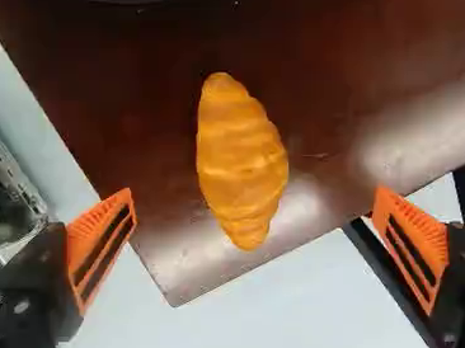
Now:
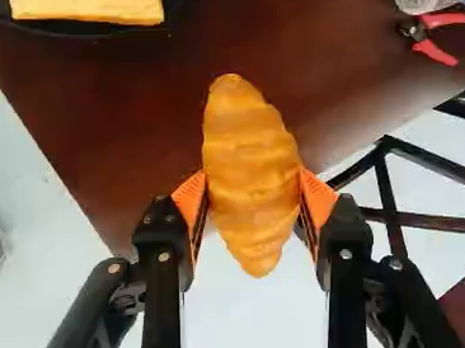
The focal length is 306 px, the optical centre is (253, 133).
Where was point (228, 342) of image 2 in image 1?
[262, 332]
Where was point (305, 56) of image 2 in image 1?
[416, 36]
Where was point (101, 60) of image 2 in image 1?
[146, 35]
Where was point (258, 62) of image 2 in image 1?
[353, 43]
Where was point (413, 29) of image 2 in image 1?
out of view
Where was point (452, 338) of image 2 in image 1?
on the gripper
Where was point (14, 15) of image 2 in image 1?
out of view
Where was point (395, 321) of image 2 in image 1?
on the gripper
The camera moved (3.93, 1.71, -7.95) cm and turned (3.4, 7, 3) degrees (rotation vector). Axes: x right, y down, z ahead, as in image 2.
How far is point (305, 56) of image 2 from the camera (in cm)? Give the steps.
In image 1: (416, 36)
Lens distortion: small
Without the rotation = (416, 36) rotated by (-3.4, -7, -3) degrees = (364, 53)
Disparity in x = 364 - 305 = 59 px
Pixels from centre = 364 - 253 = 111 px
Depth = (focal length · move right - pixels from centre · move ahead) / disparity = (306 · 3.93 - 111 · (-7.95)) / 59 = (1202.58 - (-882.45)) / 59 = 2085.03 / 59 = 35.3 cm
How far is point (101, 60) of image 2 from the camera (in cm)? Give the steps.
In image 1: (146, 35)
Lens distortion: small
Without the rotation = (146, 35) rotated by (-3.4, -7, -3) degrees = (99, 57)
Disparity in y = 57 - 60 = -3 px, too small to triangulate
Depth ≈ 27.4 cm
